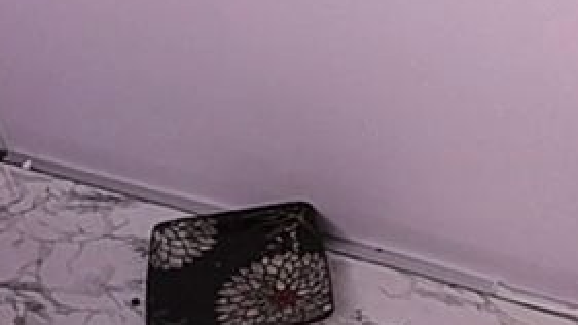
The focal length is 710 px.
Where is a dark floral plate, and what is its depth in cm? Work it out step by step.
Pixel: (241, 272)
Opposite edges: (149, 286), (326, 260)
Apparent span = √((326 - 149)² + (286 - 260)²) = 179 px
Actual span ≈ 19.4 cm
Depth = focal length × actual span / apparent span = 710 × 19.4 / 179 = 76.9 cm
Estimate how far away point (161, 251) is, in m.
0.806
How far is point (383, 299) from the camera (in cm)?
73.7
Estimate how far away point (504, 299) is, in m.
0.712
